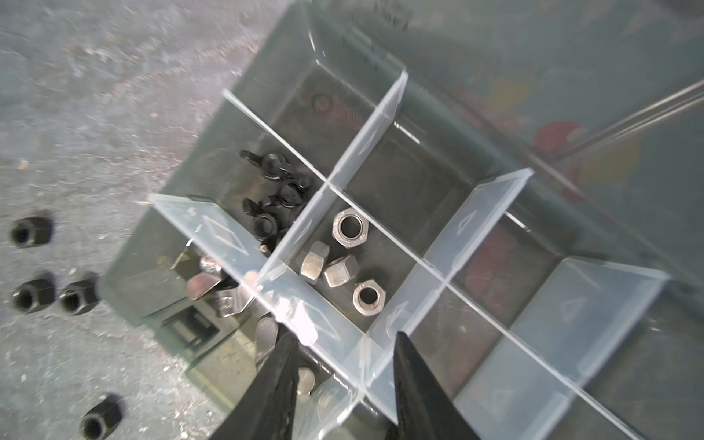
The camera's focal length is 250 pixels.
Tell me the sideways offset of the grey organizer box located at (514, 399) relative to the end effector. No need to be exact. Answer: 9 cm to the right
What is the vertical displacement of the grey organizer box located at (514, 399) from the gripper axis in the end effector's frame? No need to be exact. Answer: 6 cm down
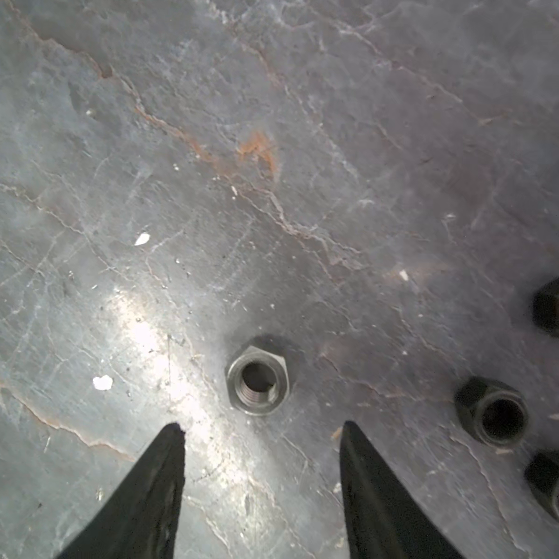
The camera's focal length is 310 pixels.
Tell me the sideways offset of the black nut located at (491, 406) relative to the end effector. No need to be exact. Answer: 9 cm to the right
